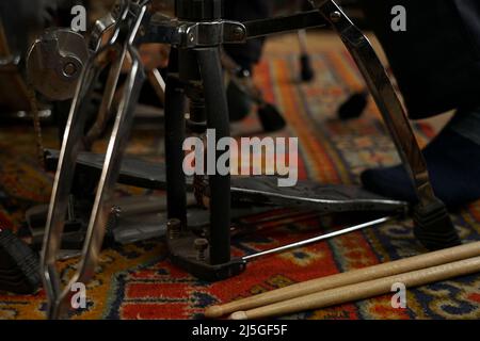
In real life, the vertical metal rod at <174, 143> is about 0.20 metres long.
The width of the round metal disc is 0.08 metres.
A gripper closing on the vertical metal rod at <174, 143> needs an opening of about 0.02 metres.
